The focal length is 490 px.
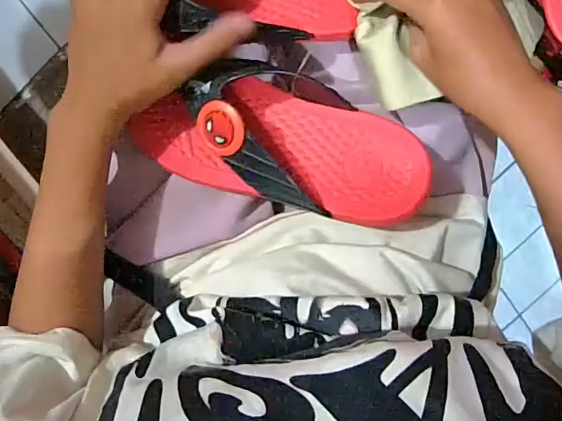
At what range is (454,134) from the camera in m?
0.368

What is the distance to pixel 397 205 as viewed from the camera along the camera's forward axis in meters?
0.313

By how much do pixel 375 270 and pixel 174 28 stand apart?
0.209 m

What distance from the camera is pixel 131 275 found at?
37.5 centimetres

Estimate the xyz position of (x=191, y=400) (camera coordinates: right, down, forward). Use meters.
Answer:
(-0.043, 0.093, 0.223)

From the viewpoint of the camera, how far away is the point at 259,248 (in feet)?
1.180

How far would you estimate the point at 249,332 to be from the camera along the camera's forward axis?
0.284 meters

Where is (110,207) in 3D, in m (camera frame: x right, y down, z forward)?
(-0.133, 0.000, 0.368)

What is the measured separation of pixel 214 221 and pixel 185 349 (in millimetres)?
110

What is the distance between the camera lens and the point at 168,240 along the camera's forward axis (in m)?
0.357

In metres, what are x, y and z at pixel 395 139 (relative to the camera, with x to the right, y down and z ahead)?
(0.076, -0.046, 0.319)

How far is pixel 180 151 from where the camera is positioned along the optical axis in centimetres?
33.2

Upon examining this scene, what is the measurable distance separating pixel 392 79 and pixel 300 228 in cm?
12.8

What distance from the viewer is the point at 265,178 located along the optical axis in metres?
0.310

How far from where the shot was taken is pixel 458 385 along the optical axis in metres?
0.214
